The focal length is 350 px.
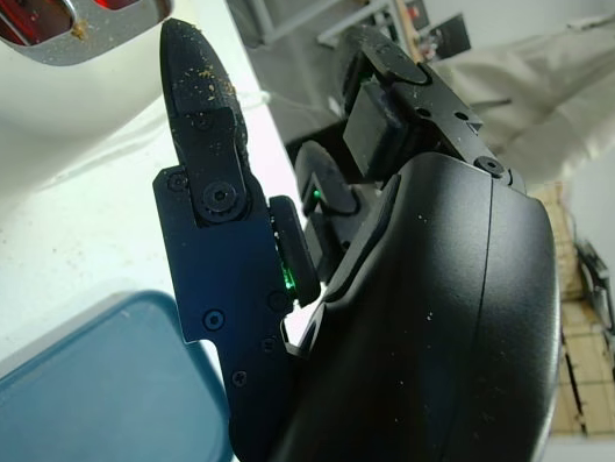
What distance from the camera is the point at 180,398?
0.881 ft

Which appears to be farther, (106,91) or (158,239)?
(158,239)

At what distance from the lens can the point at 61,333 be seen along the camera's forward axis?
21.7 centimetres

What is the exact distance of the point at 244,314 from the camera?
2.80 inches

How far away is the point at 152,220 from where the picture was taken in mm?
298

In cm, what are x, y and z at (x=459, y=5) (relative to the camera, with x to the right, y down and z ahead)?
(116.9, -173.2, 267.4)

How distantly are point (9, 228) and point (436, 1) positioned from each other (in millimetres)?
3309

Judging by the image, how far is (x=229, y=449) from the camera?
0.934 ft

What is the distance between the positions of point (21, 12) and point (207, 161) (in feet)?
0.318

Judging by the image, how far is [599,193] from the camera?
226.4 centimetres

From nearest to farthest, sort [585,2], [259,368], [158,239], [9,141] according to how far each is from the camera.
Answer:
1. [259,368]
2. [9,141]
3. [158,239]
4. [585,2]

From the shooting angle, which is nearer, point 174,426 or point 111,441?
point 111,441

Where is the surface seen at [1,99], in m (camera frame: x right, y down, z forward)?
(-0.073, -0.031, 0.082)

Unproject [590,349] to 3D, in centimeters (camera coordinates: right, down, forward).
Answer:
(185.2, 77.7, 225.4)

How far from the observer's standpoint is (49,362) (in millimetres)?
206

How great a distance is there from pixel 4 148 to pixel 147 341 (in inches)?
8.00

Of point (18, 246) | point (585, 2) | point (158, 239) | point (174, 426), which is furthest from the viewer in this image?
point (585, 2)

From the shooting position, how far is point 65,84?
0.313ft

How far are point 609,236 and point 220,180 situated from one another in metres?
2.976

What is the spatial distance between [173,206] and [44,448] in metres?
0.210

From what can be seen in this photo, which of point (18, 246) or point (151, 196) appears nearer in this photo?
point (18, 246)

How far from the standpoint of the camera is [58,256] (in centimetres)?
22.9

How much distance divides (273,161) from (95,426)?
0.368 m
